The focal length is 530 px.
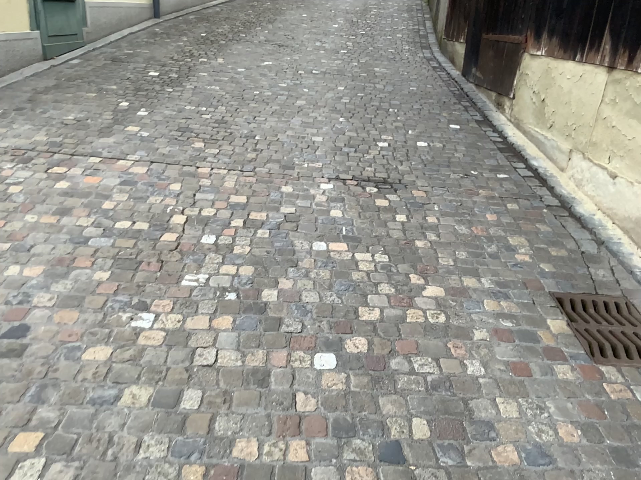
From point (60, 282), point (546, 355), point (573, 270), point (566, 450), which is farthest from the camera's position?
point (573, 270)

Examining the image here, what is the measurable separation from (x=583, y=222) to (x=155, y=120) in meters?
3.38

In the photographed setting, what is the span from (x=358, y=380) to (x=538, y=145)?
3.47 meters

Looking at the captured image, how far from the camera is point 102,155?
369cm

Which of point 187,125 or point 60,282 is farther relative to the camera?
point 187,125

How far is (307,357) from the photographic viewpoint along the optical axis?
2088mm

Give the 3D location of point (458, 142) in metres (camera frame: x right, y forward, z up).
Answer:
(1.24, 4.59, 0.85)

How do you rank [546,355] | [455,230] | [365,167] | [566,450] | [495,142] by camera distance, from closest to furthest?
[566,450], [546,355], [455,230], [365,167], [495,142]

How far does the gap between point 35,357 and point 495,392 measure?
1.73 m

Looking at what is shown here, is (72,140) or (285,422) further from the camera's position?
(72,140)

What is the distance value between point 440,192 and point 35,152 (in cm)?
285

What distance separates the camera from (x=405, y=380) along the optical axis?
2014 millimetres

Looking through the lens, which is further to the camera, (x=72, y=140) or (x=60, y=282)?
(x=72, y=140)

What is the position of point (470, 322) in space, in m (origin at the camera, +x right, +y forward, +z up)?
(0.69, 2.36, -0.36)

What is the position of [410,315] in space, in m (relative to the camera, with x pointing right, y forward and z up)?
(0.43, 2.38, -0.33)

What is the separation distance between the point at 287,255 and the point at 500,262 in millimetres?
1134

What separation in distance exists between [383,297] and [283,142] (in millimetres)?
2042

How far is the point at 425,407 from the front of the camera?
1.90 m

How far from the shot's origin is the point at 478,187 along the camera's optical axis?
3.73 metres

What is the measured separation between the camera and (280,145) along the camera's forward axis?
13.5 ft

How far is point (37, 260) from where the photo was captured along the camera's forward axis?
2.57 m

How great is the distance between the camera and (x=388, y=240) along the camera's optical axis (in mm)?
2961

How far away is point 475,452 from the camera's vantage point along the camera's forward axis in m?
1.74
